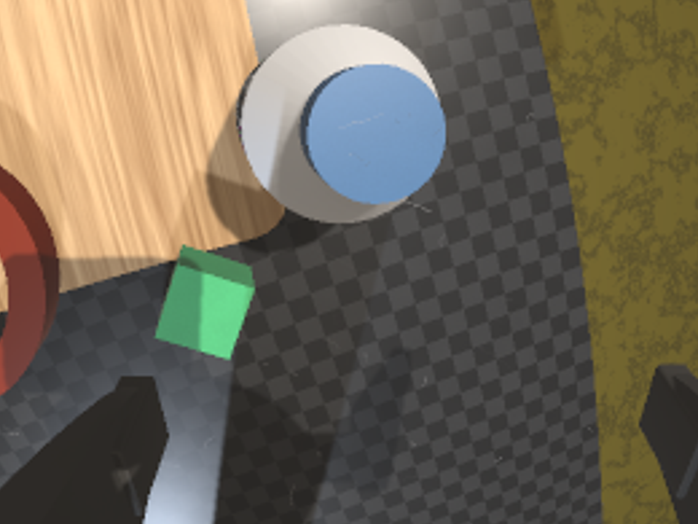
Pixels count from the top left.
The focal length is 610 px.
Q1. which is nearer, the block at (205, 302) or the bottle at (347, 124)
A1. The bottle.

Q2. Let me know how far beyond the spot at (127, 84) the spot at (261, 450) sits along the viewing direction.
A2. 5.8 centimetres.

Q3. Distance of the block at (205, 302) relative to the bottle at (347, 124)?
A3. 11.7 centimetres.

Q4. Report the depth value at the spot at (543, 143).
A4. 26.3 centimetres.

